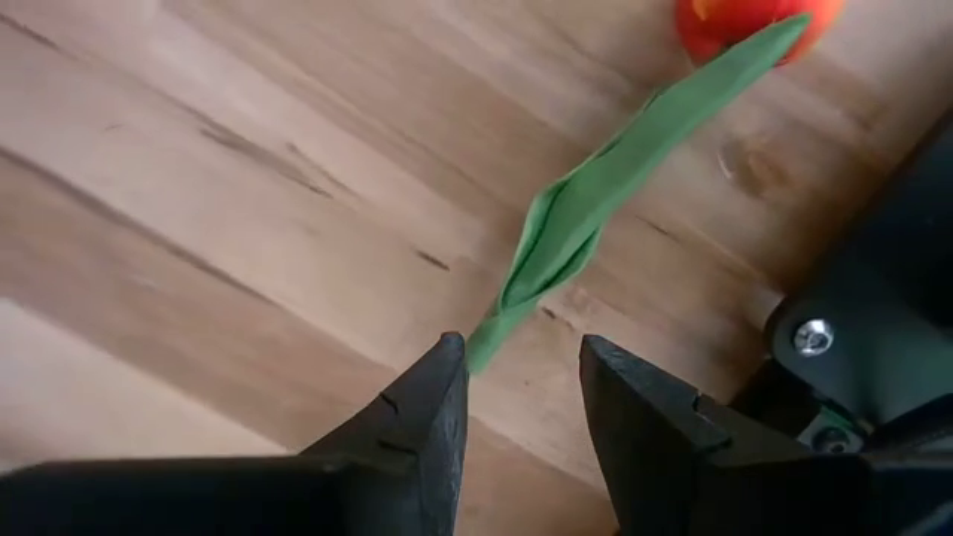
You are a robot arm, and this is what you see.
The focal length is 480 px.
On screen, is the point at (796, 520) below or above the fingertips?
Below
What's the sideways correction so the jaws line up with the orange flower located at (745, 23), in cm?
Right by 4.5 centimetres
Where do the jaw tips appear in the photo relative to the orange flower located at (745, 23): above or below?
Below
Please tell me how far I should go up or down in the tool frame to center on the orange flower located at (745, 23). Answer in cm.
Up by 6.9 centimetres
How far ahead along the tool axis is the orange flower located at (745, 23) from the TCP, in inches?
Approximately 0.7 inches
